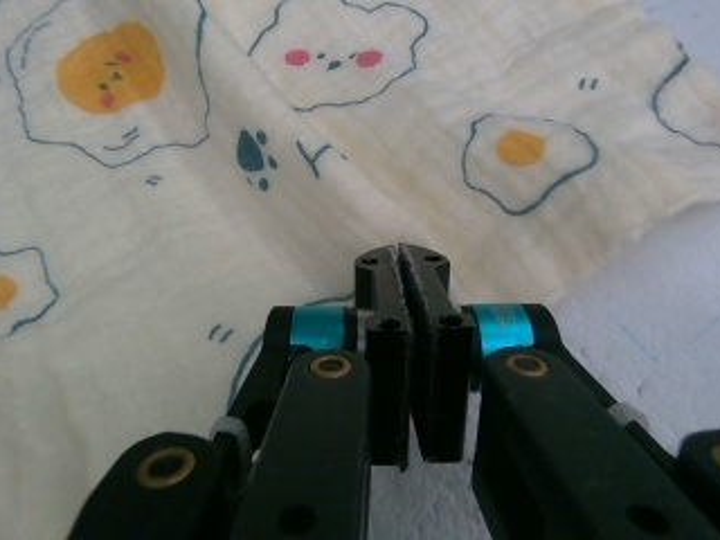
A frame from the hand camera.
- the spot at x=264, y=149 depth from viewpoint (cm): 13.0
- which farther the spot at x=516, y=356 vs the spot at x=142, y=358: spot at x=142, y=358
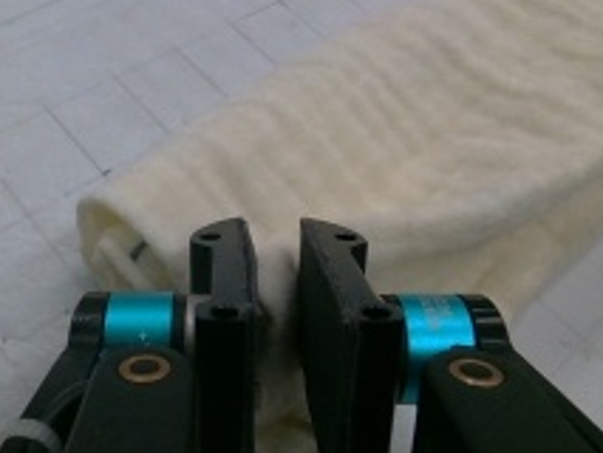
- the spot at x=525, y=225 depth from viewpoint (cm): 13.0
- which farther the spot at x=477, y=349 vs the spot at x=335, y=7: spot at x=335, y=7
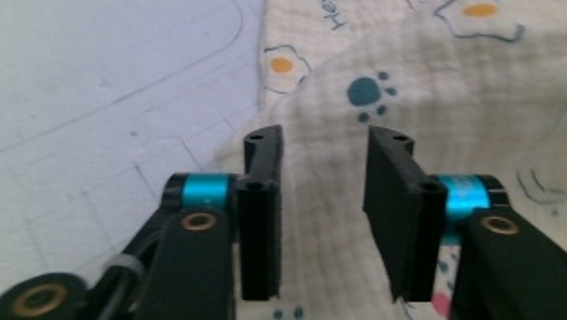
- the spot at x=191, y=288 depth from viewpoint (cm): 5.6
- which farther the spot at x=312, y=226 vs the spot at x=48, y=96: spot at x=48, y=96
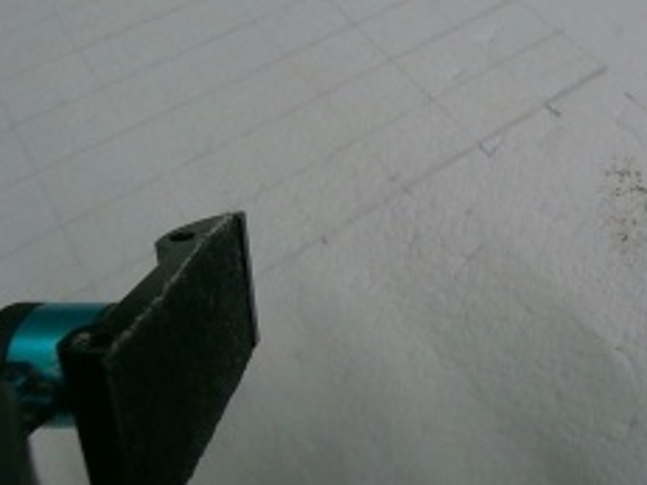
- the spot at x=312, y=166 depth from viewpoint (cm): 15.6
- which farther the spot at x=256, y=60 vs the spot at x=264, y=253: spot at x=256, y=60
